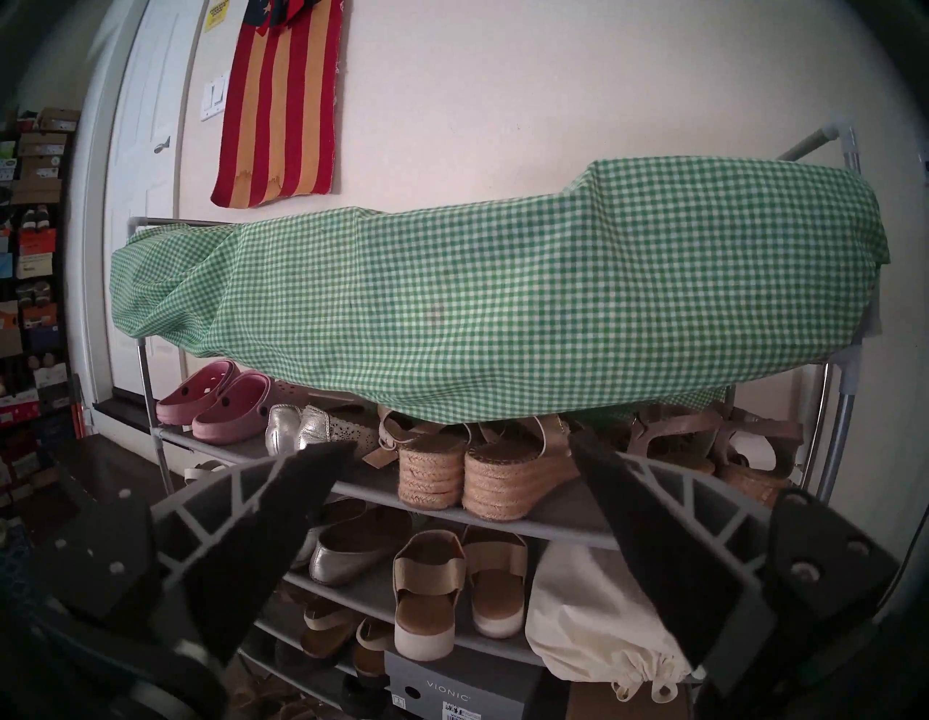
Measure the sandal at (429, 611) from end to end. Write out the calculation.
True size ≈ 14.2 cm
Opposite edges: (429, 530), (429, 660)
Size in the image = 660 − 530 = 130 px
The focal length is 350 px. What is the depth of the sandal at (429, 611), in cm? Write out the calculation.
Distance from the camera = focal length × true size / size in the image = 350 × 14.2 / 130 = 38.2 cm
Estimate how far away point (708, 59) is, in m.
0.417
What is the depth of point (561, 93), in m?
0.505
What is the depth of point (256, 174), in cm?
73.1
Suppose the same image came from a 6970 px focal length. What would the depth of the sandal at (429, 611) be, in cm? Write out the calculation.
Distance from the camera = focal length × true size / size in the image = 6970 × 14.2 / 130 = 761.3 cm
